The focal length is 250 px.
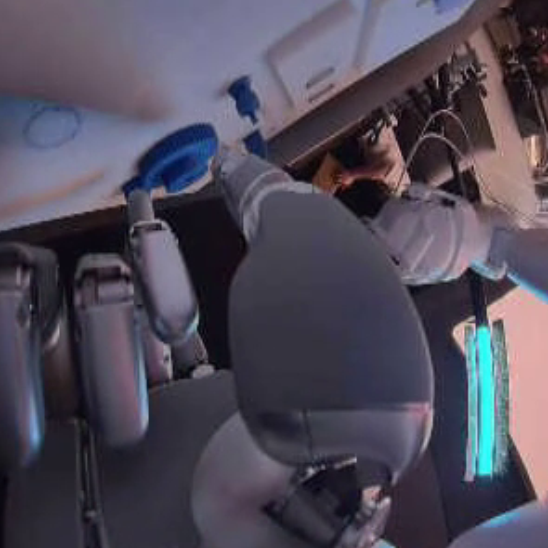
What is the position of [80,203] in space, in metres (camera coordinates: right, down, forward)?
(-0.133, -0.037, 0.136)

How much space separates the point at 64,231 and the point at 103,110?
6.59 inches

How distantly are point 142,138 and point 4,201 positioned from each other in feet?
0.26

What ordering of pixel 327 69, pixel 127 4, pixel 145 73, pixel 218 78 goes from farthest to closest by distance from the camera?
1. pixel 327 69
2. pixel 218 78
3. pixel 145 73
4. pixel 127 4

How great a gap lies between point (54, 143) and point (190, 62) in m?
0.06

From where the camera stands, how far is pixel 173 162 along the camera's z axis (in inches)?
5.85

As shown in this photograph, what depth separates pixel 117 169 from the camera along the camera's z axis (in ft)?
0.42

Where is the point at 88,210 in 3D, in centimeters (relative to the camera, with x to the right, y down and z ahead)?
(-14.2, -3.6, 15.5)

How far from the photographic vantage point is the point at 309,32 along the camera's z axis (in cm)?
10.2

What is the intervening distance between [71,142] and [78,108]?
0.02m

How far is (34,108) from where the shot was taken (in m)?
0.05

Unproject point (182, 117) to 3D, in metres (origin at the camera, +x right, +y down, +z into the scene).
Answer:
(-0.050, -0.071, 0.123)

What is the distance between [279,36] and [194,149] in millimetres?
75

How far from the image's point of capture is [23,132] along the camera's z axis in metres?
0.05

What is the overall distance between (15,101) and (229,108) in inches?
5.08

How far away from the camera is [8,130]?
45mm

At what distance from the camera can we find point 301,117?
272 millimetres

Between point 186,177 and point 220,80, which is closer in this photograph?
point 220,80

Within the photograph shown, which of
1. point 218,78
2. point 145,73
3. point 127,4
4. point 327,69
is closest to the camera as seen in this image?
point 127,4

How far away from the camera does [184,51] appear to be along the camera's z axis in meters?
0.07

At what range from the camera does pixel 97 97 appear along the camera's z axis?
6.5 cm

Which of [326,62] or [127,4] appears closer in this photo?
[127,4]

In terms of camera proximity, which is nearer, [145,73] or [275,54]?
[145,73]
